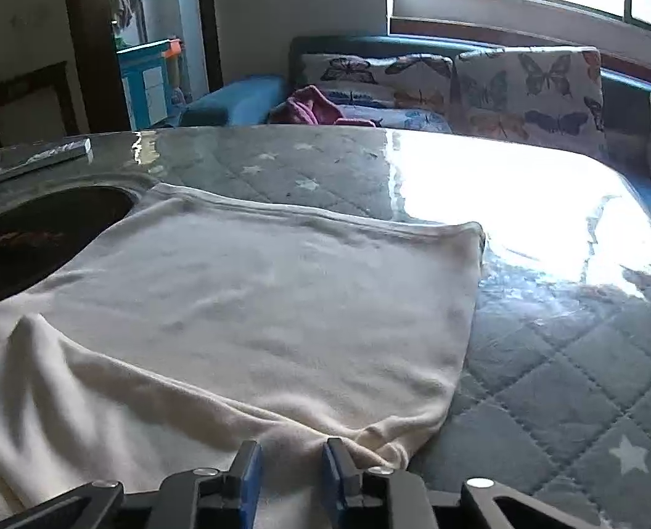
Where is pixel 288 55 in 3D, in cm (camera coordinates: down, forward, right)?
(-93.8, 190.2, -14.4)

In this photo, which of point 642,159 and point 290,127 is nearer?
point 290,127

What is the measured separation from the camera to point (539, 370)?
22.1 centimetres

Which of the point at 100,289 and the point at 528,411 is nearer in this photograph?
the point at 528,411

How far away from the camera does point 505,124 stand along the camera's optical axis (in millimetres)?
1653

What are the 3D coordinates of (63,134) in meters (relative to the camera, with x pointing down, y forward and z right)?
(-0.810, 2.277, -1.475)

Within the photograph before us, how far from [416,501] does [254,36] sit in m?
2.19

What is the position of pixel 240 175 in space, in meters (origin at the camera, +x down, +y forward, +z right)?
(-0.093, 0.461, -0.085)

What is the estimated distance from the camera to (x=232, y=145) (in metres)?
0.55

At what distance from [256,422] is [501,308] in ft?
0.55

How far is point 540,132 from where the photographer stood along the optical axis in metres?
1.62

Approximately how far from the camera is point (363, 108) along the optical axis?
1.66m

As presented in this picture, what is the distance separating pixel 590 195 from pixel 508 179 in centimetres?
9.5

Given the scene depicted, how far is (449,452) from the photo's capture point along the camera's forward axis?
0.592 feet

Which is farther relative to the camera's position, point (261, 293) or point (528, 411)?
point (261, 293)

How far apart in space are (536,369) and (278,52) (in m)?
2.04

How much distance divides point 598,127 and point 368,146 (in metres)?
1.56

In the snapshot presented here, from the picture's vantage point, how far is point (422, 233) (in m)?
0.33

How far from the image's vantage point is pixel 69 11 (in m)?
1.95

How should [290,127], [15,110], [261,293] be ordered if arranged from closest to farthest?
[261,293] → [290,127] → [15,110]

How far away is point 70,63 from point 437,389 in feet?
8.81

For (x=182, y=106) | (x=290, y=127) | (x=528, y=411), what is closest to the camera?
(x=528, y=411)

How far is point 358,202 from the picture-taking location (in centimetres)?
39.4
